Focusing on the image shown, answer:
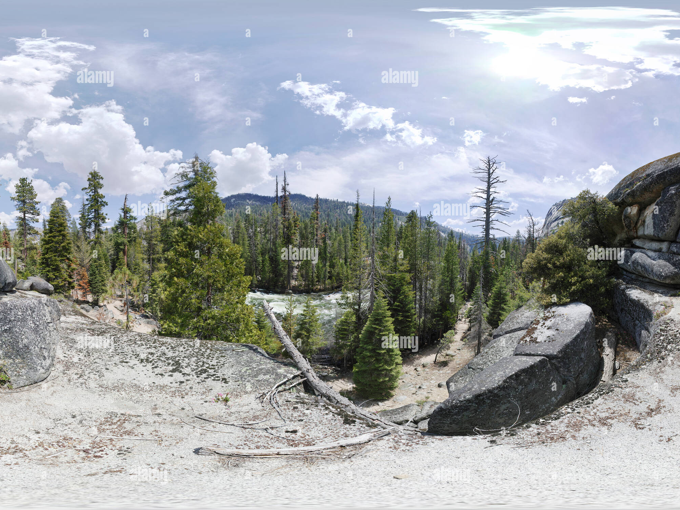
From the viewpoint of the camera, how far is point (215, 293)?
17.0m

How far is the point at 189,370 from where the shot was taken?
11.8 metres

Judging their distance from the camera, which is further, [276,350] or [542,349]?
[276,350]

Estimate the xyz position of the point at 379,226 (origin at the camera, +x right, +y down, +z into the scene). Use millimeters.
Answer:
(6825, -5100, 76261)

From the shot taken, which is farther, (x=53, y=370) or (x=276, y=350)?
(x=276, y=350)

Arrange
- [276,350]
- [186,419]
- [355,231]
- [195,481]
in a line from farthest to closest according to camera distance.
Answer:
[355,231] > [276,350] > [186,419] > [195,481]

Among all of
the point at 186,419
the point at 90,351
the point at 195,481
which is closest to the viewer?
the point at 195,481

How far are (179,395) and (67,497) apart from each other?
5631 mm

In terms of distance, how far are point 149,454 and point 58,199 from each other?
50.3m

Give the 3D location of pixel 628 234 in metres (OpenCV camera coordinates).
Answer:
(14.64, -1.07, 23.03)

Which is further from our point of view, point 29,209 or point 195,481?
point 29,209

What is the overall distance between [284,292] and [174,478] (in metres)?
60.0

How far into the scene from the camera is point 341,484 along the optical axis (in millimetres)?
6407

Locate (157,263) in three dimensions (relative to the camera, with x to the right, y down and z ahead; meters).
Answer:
(-18.58, 0.88, 40.65)

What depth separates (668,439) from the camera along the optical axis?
980cm

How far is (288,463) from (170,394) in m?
4.77

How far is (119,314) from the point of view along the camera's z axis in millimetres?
45112

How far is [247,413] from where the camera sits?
10.3m

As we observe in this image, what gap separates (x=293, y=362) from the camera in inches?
518

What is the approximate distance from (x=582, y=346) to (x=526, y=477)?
9287mm

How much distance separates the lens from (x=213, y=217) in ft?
57.6

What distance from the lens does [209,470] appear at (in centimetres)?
697

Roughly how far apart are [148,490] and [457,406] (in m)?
7.62
